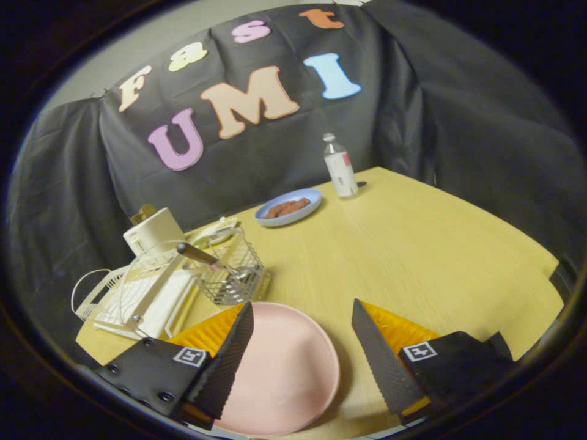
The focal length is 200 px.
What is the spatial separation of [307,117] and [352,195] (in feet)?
1.52

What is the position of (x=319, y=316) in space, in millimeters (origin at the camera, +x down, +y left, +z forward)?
(140, -32, 225)

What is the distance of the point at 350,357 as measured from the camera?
15.4cm

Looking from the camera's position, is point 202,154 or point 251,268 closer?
point 251,268

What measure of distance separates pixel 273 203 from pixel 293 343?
1.719ft

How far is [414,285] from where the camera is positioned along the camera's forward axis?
203mm

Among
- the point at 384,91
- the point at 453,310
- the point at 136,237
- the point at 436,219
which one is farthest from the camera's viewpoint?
the point at 384,91

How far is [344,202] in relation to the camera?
510 mm

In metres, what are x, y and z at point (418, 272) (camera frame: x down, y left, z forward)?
(0.078, -0.162, 0.216)

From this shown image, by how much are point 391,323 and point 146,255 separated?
2.318 feet

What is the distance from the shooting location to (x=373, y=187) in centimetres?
53.3

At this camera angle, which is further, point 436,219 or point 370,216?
point 370,216

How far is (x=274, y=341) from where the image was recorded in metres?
0.20

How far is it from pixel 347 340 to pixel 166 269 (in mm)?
326

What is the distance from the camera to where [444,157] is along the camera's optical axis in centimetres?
65.2

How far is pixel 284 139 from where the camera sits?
77.0 cm

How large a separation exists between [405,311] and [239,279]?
9.19 inches

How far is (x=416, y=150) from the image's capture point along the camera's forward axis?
2.229ft

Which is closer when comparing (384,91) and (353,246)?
(353,246)

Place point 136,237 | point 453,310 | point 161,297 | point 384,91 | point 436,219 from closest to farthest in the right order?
point 453,310 < point 436,219 < point 161,297 < point 136,237 < point 384,91

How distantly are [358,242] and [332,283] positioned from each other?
0.343ft

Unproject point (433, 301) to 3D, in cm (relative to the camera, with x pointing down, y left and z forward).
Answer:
(10.4, -15.7, 16.7)

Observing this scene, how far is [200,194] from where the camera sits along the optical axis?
0.90m
